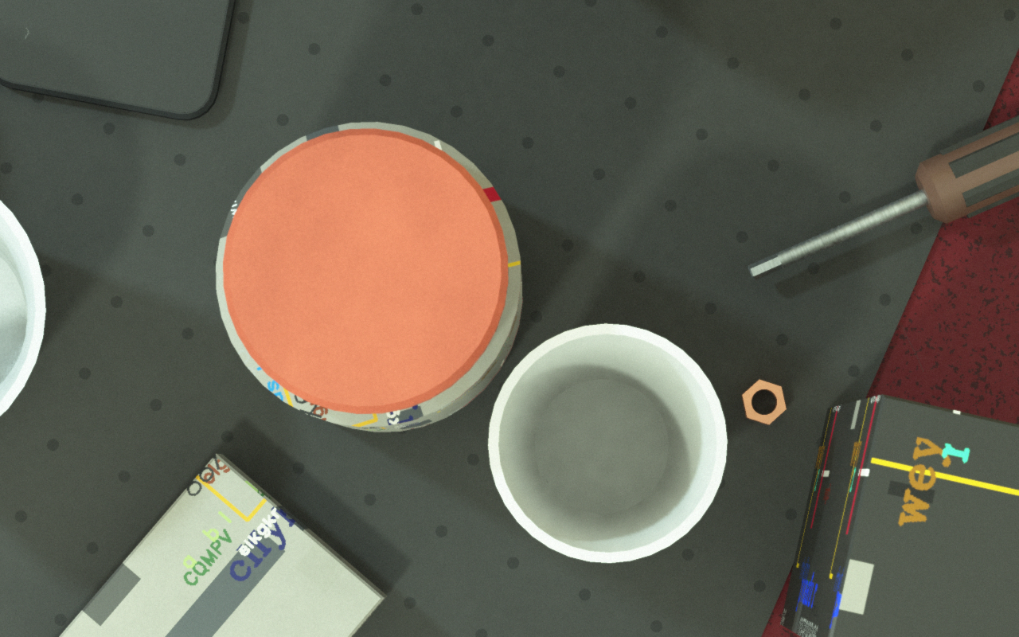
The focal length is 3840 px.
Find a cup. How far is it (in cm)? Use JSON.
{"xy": [607, 443], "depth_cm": 123.3}
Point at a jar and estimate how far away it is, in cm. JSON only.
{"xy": [370, 277], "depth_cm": 109.6}
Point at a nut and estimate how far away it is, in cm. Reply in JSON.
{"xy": [777, 396], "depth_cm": 123.0}
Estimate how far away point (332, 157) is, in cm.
109.7
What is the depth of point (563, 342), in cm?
112.9
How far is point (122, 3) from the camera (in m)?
1.236
